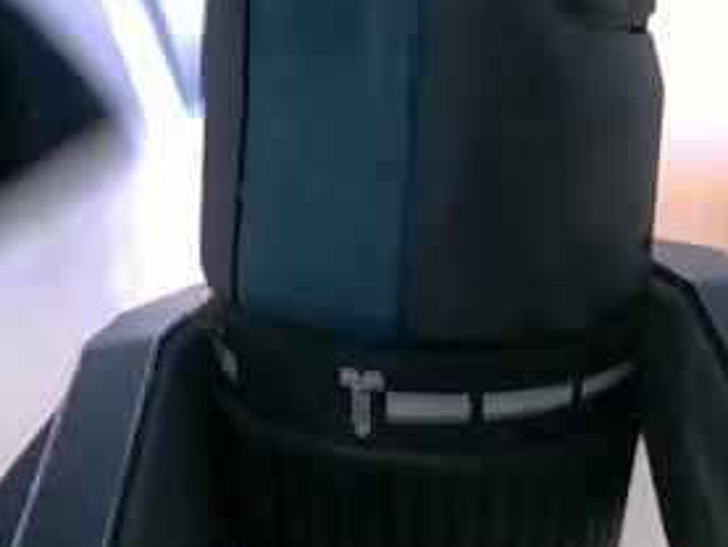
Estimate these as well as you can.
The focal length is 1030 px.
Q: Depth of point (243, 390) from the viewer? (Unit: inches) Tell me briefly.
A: Roughly 3.2 inches.
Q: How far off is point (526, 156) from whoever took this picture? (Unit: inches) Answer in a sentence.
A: Point (526, 156) sits about 2.8 inches away.
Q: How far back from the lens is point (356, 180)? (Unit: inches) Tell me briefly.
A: Looks like 2.8 inches.
